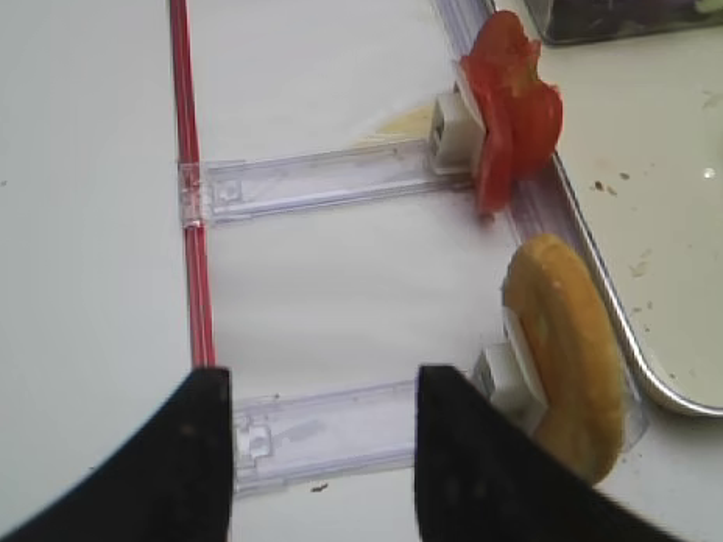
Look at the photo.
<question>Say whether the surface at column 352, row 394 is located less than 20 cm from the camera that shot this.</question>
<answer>no</answer>
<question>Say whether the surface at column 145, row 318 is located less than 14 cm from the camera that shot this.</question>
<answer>no</answer>
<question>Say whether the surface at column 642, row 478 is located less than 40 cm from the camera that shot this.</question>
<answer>yes</answer>
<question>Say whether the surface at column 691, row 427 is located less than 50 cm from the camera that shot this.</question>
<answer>yes</answer>
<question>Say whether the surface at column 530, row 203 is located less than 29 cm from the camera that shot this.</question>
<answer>no</answer>
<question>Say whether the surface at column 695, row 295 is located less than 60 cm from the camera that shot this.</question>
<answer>yes</answer>
